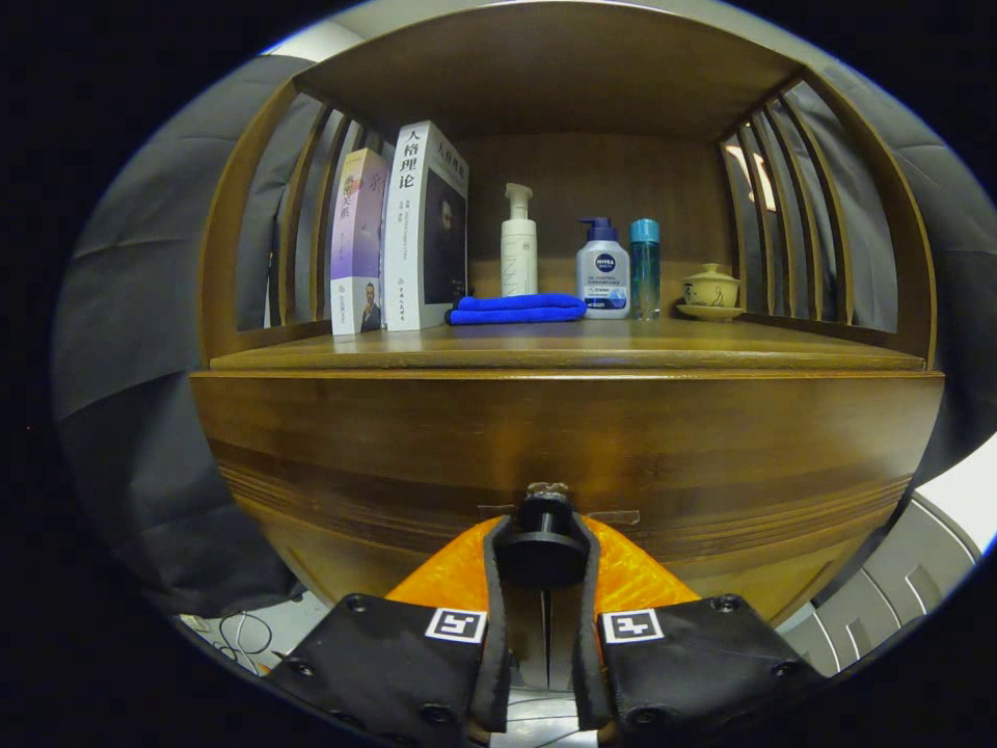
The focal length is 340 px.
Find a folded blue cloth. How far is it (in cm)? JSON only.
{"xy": [517, 309], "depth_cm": 32.6}
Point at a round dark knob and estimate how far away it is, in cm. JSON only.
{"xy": [542, 545], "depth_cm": 11.5}
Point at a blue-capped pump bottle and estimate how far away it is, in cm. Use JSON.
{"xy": [602, 270], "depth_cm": 35.4}
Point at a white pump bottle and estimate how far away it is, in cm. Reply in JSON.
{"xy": [518, 244], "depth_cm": 35.7}
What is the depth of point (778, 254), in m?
0.325
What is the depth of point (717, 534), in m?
0.163
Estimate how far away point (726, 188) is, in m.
0.397
